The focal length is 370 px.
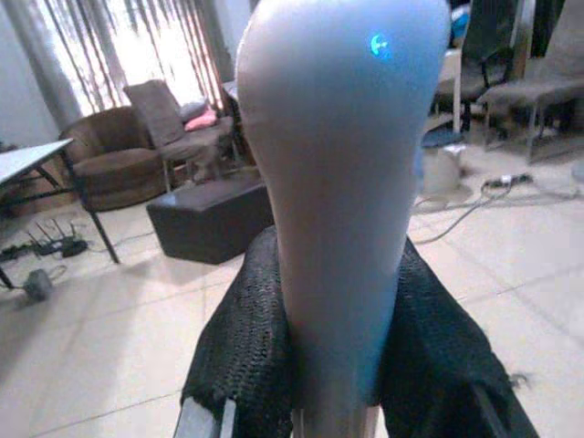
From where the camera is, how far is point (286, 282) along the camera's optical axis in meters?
0.06

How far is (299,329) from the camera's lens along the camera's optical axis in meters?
0.06

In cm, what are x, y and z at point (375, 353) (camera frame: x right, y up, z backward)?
(1.4, -2.3, -6.3)

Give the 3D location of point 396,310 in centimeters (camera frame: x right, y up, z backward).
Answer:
(1.7, -1.5, -6.4)

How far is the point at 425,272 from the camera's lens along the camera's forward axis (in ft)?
0.23

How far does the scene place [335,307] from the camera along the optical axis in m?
0.06

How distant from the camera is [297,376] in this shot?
6.8 centimetres

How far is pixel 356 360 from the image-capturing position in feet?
0.21

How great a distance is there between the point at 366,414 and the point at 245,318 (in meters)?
0.03

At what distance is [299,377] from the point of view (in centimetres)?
6.8

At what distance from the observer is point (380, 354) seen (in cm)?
6.4

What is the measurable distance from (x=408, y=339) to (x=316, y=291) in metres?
0.02

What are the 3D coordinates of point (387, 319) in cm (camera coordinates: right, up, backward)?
(1.5, -1.6, -6.2)

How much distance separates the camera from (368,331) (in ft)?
0.20
